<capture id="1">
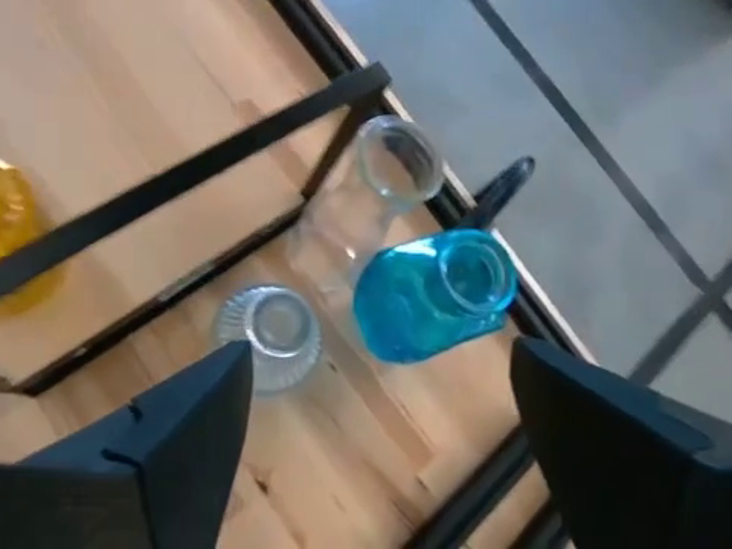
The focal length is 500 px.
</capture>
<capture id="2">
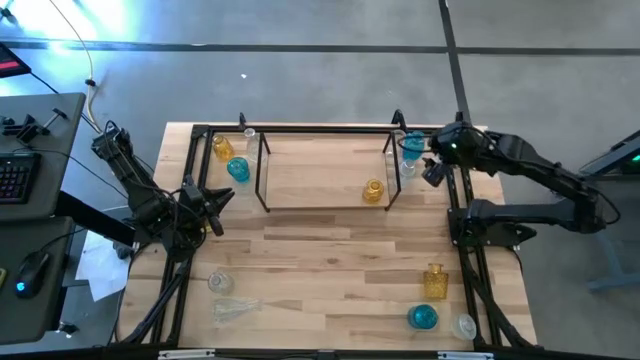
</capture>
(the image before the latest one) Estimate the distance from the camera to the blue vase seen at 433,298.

approx. 0.268 m

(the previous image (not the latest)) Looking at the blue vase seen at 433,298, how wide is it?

approx. 0.063 m

